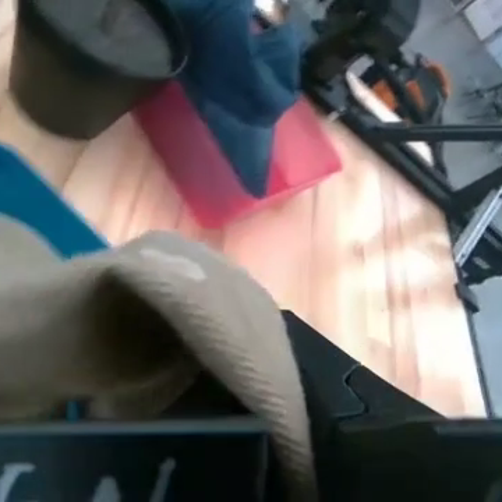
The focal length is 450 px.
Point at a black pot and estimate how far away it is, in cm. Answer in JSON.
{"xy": [80, 85], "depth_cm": 29.8}
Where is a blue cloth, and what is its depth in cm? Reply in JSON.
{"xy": [241, 81], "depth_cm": 37.9}
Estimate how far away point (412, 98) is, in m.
2.362
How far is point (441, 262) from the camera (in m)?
0.723
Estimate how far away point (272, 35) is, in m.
0.448
